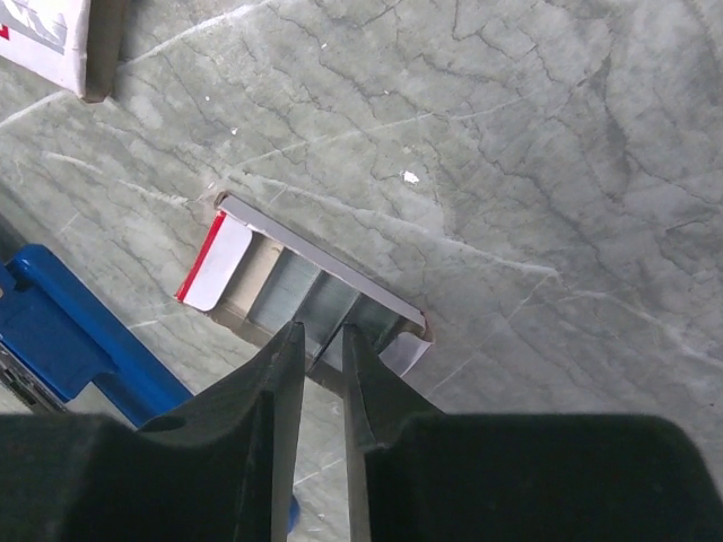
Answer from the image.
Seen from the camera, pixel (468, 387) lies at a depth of 16 centimeters.
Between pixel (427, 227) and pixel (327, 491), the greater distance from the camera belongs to pixel (327, 491).
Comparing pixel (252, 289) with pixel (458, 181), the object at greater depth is pixel (252, 289).
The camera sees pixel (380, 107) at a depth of 12 centimeters.
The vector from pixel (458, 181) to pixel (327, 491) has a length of 14 centimeters.
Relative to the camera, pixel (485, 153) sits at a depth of 12 centimeters.
